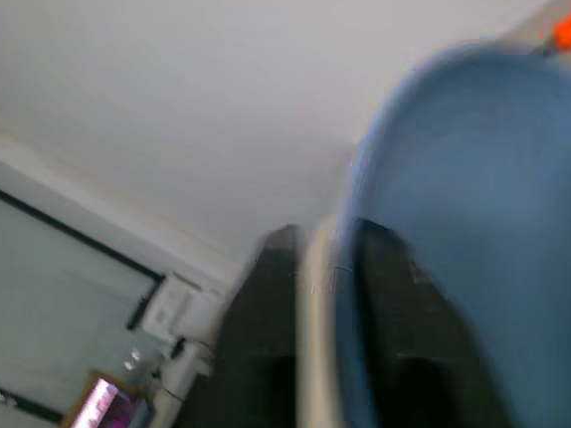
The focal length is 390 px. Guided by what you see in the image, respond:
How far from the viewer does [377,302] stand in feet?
0.219

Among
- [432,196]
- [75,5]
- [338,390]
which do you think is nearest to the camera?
[338,390]

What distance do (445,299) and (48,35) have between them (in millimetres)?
1030

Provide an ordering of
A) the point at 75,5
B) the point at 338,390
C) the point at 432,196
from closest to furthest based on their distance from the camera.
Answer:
the point at 338,390 < the point at 432,196 < the point at 75,5

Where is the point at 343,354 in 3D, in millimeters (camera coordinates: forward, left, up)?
(74, -11, -26)

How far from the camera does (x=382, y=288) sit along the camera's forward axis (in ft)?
0.226

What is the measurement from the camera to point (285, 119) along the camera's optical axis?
32.61 inches

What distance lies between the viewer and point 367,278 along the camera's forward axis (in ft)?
0.231

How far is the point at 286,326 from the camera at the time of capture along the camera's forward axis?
2.50 inches

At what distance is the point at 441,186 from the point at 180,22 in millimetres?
764

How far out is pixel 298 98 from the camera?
780 millimetres

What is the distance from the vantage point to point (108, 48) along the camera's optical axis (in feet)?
2.700

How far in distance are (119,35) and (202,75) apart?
185 millimetres

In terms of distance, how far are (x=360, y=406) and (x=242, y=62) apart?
2.544ft

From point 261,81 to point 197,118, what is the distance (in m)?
0.203

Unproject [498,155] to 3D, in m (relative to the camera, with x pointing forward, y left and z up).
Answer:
(0.139, -0.076, 0.021)

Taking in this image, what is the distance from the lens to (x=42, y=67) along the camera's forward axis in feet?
3.040

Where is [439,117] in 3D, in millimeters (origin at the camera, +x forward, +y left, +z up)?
(124, -49, 30)

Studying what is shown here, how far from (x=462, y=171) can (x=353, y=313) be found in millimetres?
80

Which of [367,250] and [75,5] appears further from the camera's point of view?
[75,5]

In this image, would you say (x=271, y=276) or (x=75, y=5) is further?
(x=75, y=5)

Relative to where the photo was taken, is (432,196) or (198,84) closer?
(432,196)

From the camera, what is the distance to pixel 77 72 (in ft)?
2.955
